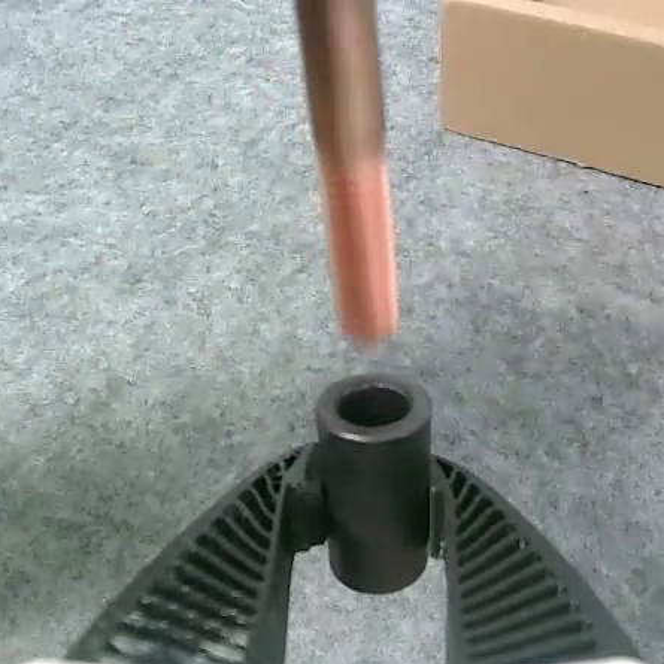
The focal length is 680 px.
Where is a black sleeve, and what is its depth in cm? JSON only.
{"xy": [372, 481], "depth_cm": 11.5}
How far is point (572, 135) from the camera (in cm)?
28.2
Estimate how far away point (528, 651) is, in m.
0.08
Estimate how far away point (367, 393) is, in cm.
12.6
